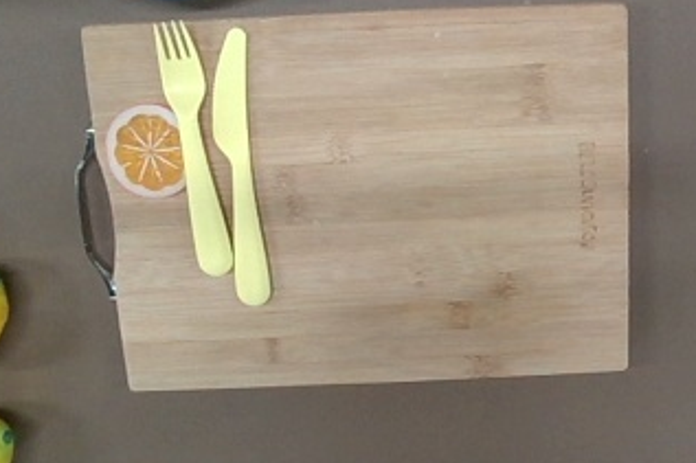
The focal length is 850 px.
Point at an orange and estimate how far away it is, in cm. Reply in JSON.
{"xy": [141, 141], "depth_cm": 51.7}
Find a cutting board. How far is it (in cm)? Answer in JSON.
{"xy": [440, 152], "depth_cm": 52.4}
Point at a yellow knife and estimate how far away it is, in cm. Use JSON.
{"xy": [229, 86], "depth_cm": 51.1}
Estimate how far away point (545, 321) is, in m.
0.548
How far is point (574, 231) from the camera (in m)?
0.536
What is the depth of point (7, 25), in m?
0.516
